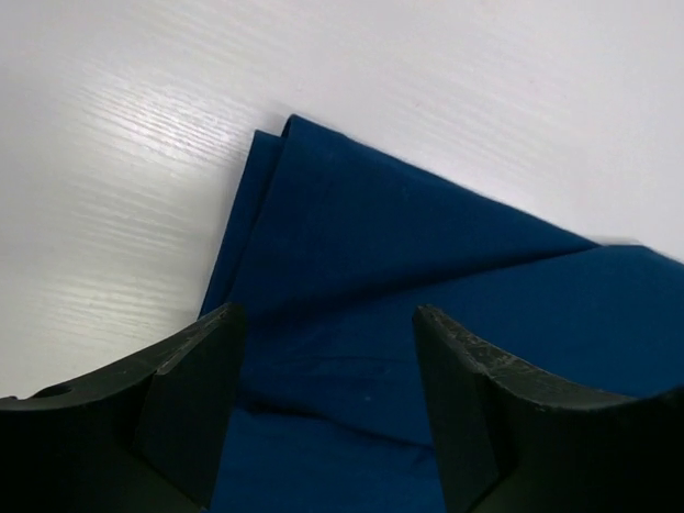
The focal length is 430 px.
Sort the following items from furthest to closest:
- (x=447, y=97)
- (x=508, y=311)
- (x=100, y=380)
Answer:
(x=508, y=311) → (x=447, y=97) → (x=100, y=380)

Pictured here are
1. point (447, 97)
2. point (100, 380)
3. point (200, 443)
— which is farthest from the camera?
point (447, 97)

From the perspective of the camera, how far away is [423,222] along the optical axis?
0.221m

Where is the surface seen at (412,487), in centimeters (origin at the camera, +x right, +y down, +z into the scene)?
(4.1, 13.3, 24.4)

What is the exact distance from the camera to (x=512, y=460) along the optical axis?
0.215 feet

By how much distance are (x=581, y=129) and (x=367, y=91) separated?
0.124 m

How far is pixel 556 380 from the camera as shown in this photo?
8.1 cm

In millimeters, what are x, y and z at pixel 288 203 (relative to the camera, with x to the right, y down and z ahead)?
(-25, -25, 201)

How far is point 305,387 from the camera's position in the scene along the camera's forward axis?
0.714 ft

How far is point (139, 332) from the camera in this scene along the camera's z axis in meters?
0.198

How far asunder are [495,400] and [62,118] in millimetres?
193

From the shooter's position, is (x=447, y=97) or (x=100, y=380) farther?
(x=447, y=97)

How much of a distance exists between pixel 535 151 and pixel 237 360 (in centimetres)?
18.7

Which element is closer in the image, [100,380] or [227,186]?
[100,380]

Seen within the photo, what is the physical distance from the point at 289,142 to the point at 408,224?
7.2 centimetres

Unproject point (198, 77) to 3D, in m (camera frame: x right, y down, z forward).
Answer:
(-0.062, -0.077, 0.185)

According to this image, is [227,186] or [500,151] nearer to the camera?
[227,186]

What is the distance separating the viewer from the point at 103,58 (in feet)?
0.576

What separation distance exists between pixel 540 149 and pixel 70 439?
0.239 meters

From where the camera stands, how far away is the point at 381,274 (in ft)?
0.719

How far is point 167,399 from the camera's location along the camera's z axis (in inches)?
3.42

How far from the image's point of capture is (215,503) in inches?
8.42

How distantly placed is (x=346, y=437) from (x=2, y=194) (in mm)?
194
